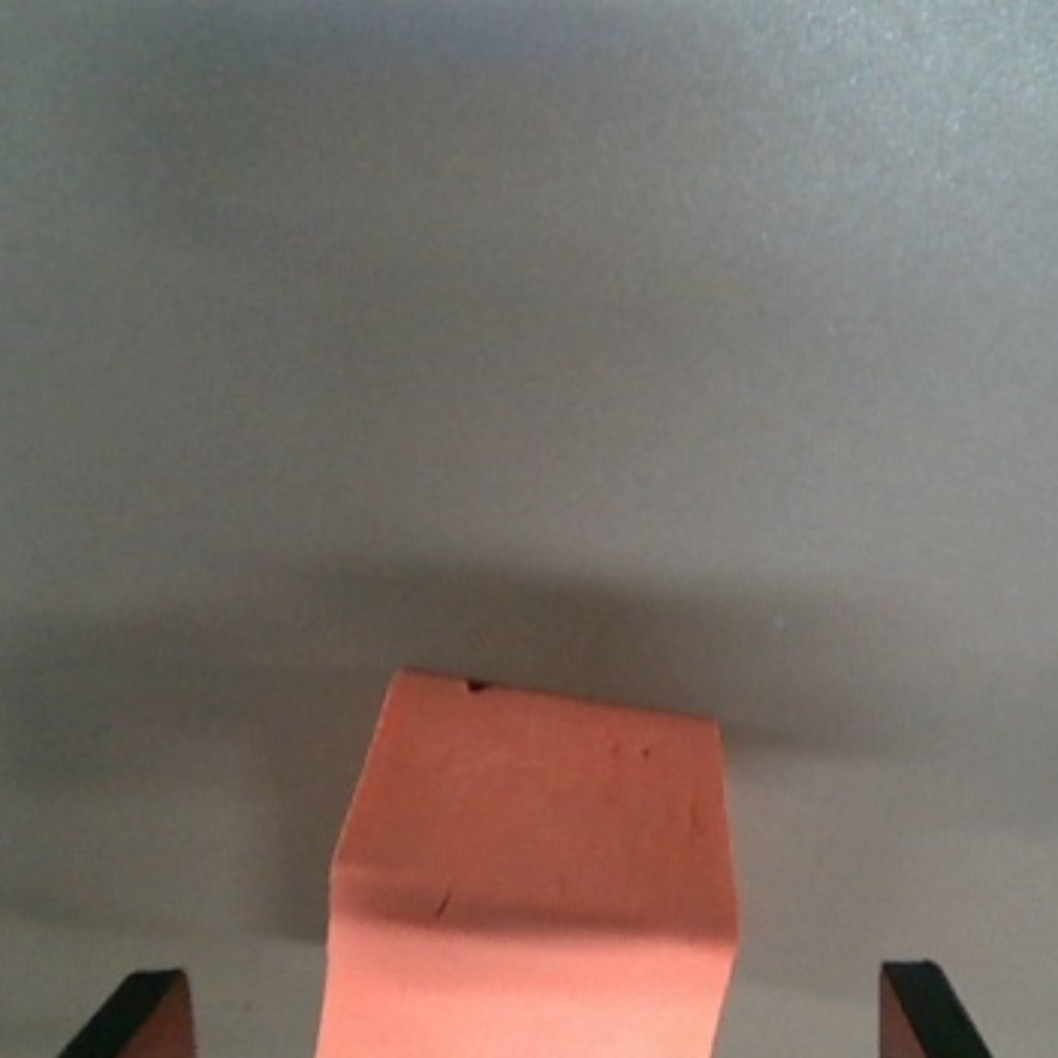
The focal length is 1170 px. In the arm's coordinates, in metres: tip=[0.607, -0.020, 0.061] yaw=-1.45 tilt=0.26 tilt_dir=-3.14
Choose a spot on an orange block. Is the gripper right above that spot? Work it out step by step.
Orange block: pixel (525, 957)
Going straight down, the gripper lands at: (546, 930)
Error right in the image ~ -0.002 m
Error up in the image ~ -0.004 m
Image right, in the arm's axes = (cos(yaw), sin(yaw)) = (cos(-1.45), sin(-1.45)) = (0.121, -0.993)
Image up, in the arm's axes = (-sin(yaw), cos(yaw)) = (0.993, 0.121)
Move = error right * image right + error up * image up = -0.002 * (0.121, -0.993) + (-0.004) * (0.993, 0.121) = (-0.004, 0.002) m
New position = tip + move = (0.607, -0.020) + (-0.004, 0.002) = (0.603, -0.018) m
Distance to move = sqrt((-0.004)**2 + 0.002**2) = 0.004 m
Lined up (within 0.02 m)? 0.004 < 0.02, so yes
